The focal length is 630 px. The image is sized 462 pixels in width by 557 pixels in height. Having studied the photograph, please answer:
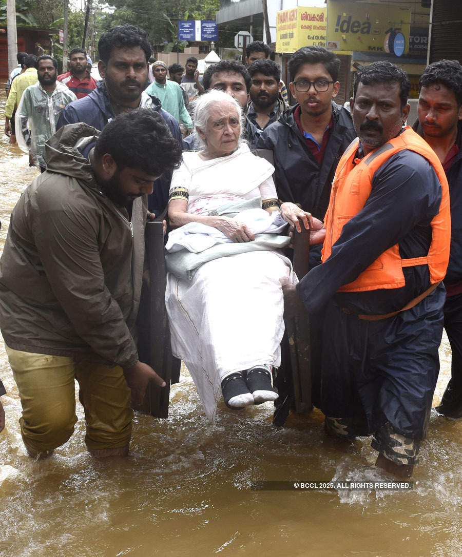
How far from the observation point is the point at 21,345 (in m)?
2.98

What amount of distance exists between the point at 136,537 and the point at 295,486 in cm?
87

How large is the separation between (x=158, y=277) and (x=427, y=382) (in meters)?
1.39

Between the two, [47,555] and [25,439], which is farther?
[25,439]

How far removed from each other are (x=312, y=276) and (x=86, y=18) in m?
40.1

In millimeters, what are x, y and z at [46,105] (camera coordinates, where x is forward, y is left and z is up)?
(9766, 2860, 2681)

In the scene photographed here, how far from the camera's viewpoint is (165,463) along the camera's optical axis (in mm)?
3586

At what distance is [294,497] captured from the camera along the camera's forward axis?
3.15 metres

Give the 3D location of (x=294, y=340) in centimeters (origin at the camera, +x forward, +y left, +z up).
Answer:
(324, -33, -32)

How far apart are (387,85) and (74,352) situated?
6.36ft

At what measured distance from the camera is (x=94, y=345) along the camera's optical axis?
9.61 feet

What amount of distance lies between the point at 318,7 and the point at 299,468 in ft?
46.1

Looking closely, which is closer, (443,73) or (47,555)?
(47,555)

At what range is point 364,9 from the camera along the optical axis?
14477 mm

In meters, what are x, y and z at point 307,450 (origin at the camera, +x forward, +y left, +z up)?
(3.66, -0.45, -1.00)

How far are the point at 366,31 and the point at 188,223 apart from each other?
42.5ft

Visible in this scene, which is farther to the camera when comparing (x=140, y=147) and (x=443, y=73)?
(x=443, y=73)

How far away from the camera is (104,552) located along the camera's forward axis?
2.73 metres

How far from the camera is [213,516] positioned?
3.01 meters

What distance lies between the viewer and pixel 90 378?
3.26 metres

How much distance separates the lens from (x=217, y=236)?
315 centimetres
